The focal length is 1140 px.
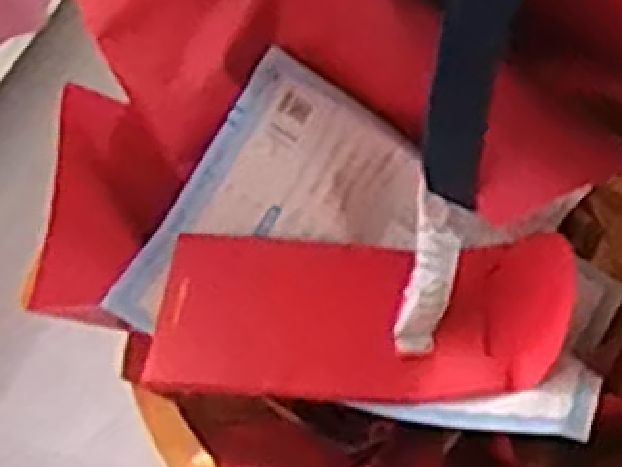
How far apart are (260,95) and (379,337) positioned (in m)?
0.15

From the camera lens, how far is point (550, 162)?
1.644ft

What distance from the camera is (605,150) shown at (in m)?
0.50

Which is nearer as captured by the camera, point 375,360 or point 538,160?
point 538,160

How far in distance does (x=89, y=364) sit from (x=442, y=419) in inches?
49.75

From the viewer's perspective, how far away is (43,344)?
1758 mm

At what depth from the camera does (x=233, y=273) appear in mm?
626

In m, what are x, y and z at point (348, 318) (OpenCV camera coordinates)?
(0.020, 0.043, 0.592)

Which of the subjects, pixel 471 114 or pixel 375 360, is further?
pixel 375 360

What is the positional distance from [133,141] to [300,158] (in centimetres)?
9.5

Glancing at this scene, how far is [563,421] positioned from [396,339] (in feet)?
0.32

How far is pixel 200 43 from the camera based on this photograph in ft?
1.97

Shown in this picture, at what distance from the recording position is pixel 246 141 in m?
0.62

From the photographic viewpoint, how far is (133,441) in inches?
67.41

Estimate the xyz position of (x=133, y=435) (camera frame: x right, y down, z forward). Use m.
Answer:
(-0.256, 0.292, 1.716)

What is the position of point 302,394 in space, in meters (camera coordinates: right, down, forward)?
(-0.003, 0.079, 0.573)

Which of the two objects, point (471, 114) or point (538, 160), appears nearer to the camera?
point (471, 114)

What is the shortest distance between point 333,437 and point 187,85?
20.2 centimetres

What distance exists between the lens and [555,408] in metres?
0.53

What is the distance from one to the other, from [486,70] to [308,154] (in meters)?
0.20

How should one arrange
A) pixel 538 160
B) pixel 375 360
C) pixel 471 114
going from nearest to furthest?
pixel 471 114 < pixel 538 160 < pixel 375 360

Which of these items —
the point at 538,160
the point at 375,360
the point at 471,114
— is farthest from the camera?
the point at 375,360

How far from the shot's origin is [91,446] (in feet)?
5.62
